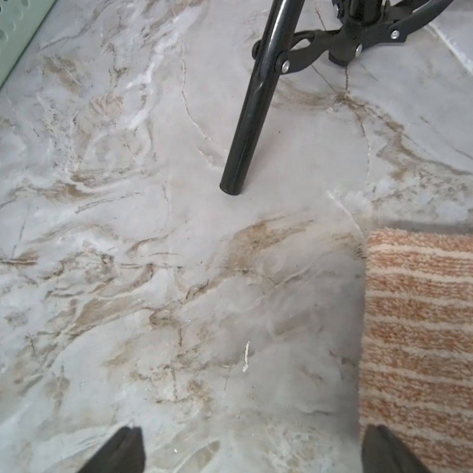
Input: Project the fingertip-to-tripod leg at column 252, row 108 vector onto the approach axis: how long is it in cm? Roughly is fine. Digits only.
Output: 15
Input: Shift needed to aim at the tripod leg at column 252, row 108, excluding any forward motion in cm? Roughly is fine. Digits only. Use signs: + is left and down.
Output: [0, -8]
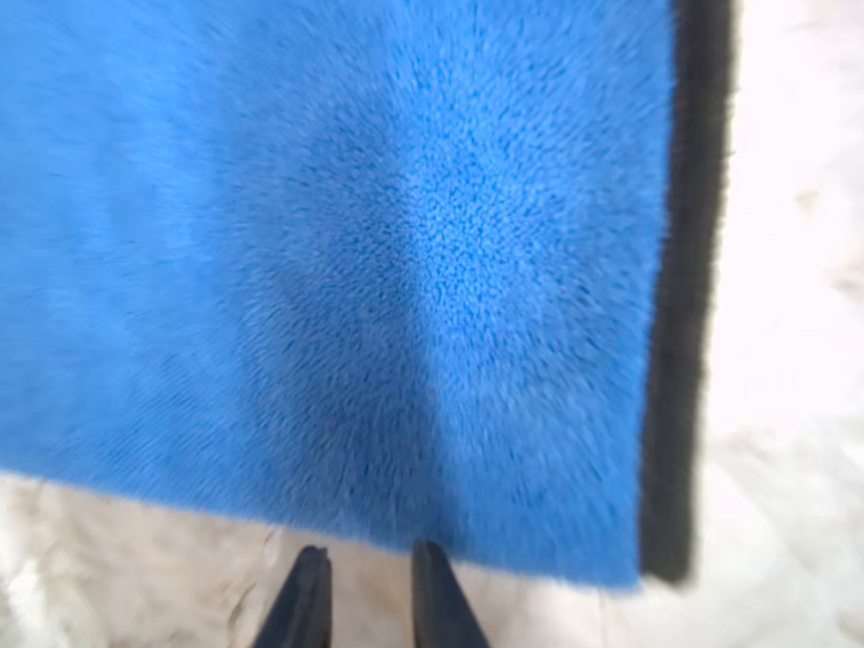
Input: Project the fingertip-to-once-folded dishcloth at column 297, row 218 vector onto the approach axis: how long is it in cm? Roughly is fine. Digits only.
Output: 4
Input: Shift needed to aim at the once-folded dishcloth at column 297, row 218, excluding any forward motion in cm? Roughly is fine. Digits only. Positive means left and down.
Output: [2, -6]
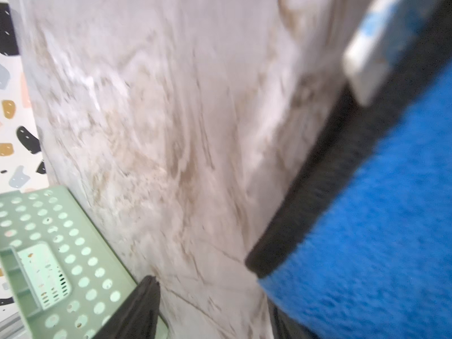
Input: Project the fingertip-to-green basket at column 43, row 249 vector onto the approach axis: how long is it in cm? Roughly is fine. Digits only.
Output: 8
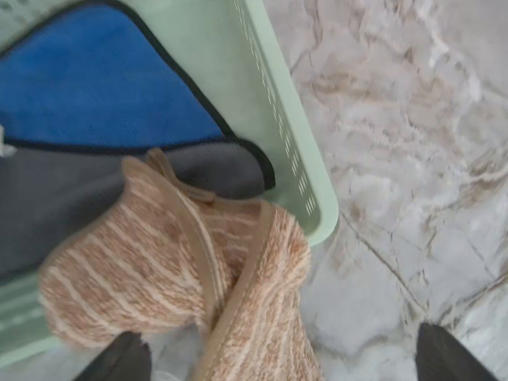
Input: Project the fingertip-to-dishcloth at column 221, row 264 vector onto the approach axis: how long is it in cm? Roughly is fine. Digits only.
Output: 8
